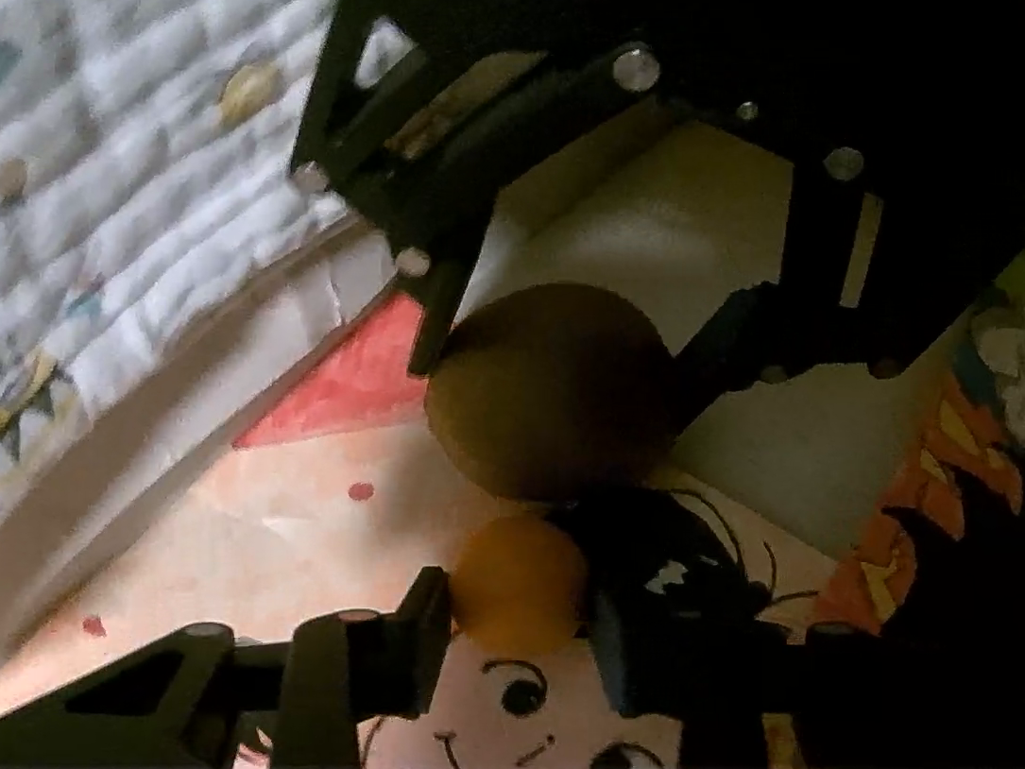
**I'm wondering whether the brown kiwi-like fruit at x=551, y=389 is less wide than 3.3 inches. Write 1 for yes and 0 for no.**
1

**Please tell me the depth of the brown kiwi-like fruit at x=551, y=389 as seen from the camera.**
Roughly 6.4 inches.

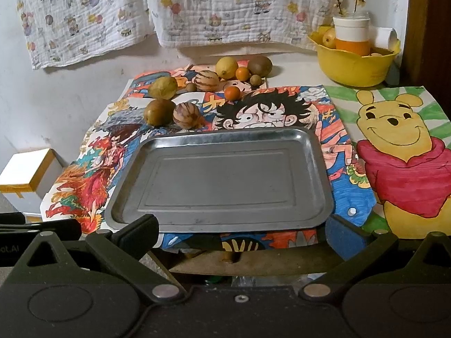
**I'm wondering whether the striped fruit at x=207, y=80 is less wide than 5 inches. Write 1 for yes and 0 for no.**
1

**Please tell me the depth of the striped fruit at x=207, y=80 as seen from the camera.**
Roughly 22.0 inches.

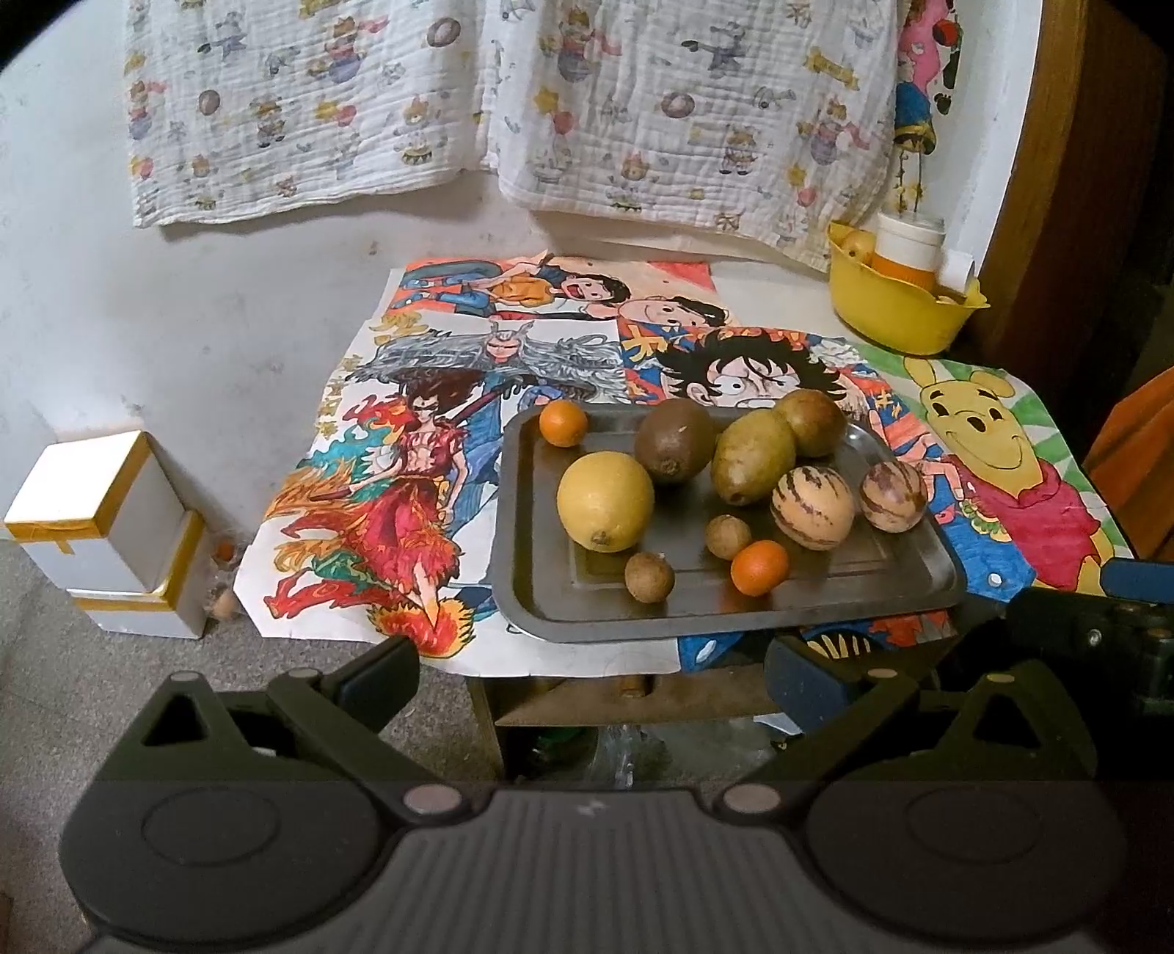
**I'm wondering whether the small orange fruit at x=760, y=568 is less wide than 0.6 inches. Write 1 for yes and 0 for no.**
0

**Please tell me the depth of the kiwi at x=650, y=577 as seen from the camera.**
Roughly 11.3 inches.

